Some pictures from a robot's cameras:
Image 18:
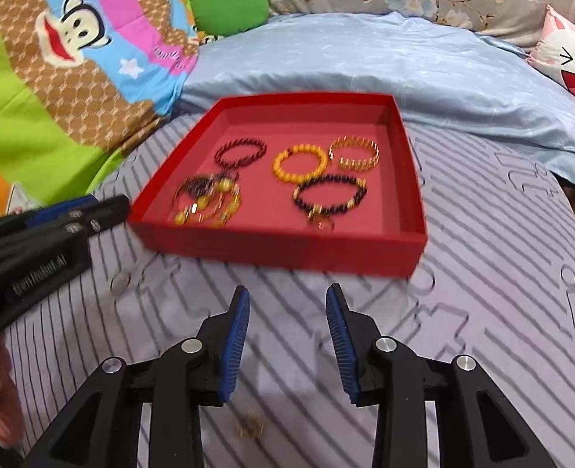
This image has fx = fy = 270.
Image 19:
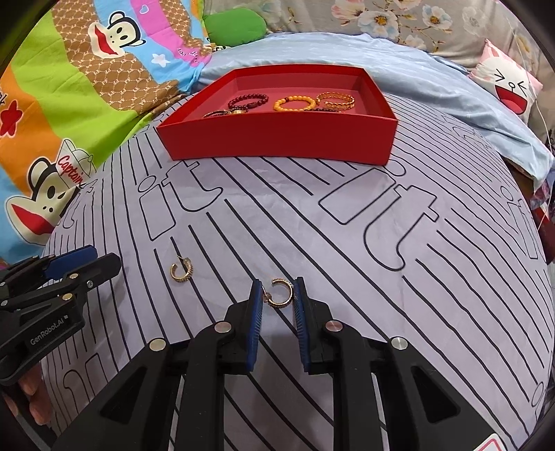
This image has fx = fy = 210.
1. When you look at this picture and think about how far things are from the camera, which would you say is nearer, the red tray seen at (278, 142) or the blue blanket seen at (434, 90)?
red tray
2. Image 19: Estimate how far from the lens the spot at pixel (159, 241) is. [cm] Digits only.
16.2
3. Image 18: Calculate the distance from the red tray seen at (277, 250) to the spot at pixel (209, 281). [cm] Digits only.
6.9
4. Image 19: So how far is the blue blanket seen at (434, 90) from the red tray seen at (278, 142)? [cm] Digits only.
45.5
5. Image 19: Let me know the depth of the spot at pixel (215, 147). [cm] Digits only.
20.4
